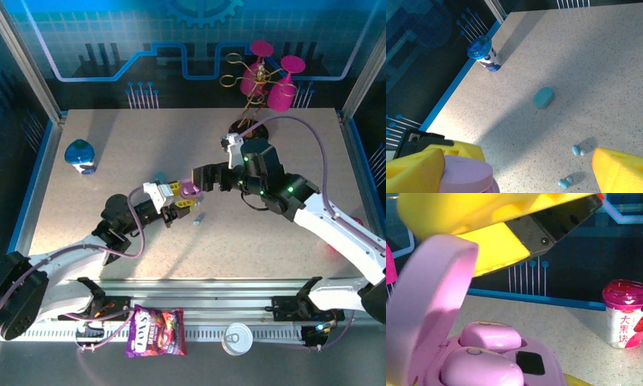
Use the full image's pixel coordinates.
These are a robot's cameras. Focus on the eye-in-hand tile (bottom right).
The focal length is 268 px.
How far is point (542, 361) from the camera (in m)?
0.075
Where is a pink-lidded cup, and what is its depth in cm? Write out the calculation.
Location: (629, 312)
Opposite edges: (628, 280), (637, 346)
Span in pixels = sqrt((637 - 628)**2 + (346 - 280)**2) = 67 px
Actual span ~ 12.4 cm
Depth = focal length * actual span / span in pixels = 268 * 12.4 / 67 = 49.6 cm
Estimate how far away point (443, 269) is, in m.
0.056
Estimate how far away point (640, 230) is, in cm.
60.2
